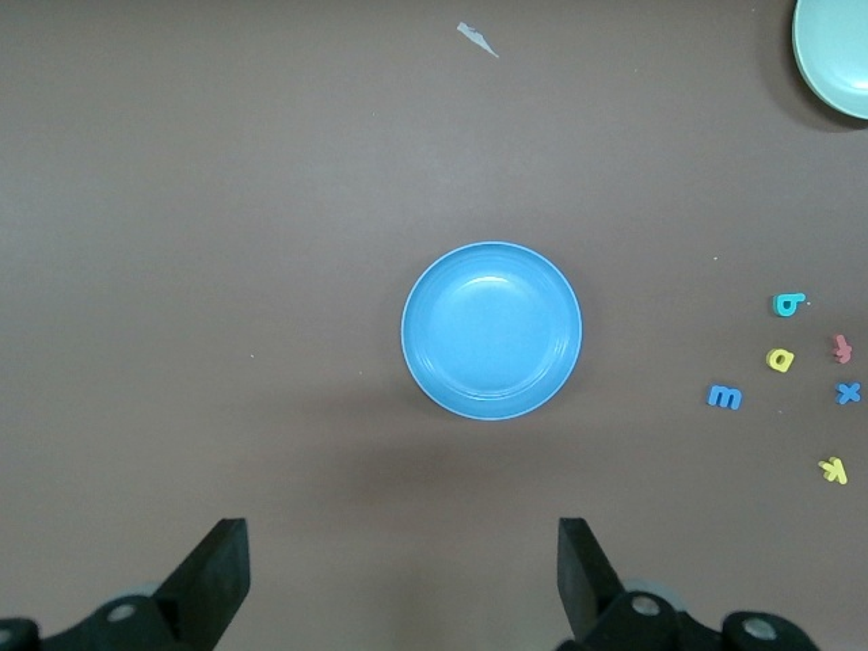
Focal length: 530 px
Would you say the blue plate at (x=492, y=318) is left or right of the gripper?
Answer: right
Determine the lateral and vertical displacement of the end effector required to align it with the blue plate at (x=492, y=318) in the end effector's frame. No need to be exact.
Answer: It's 0.07 m to the right and 0.04 m up.
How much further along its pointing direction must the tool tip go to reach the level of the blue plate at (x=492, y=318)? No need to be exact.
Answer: Roughly 0.43 m ahead of the tips.
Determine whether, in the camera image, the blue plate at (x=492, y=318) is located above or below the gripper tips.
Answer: The blue plate at (x=492, y=318) appears above the gripper tips in the camera image.
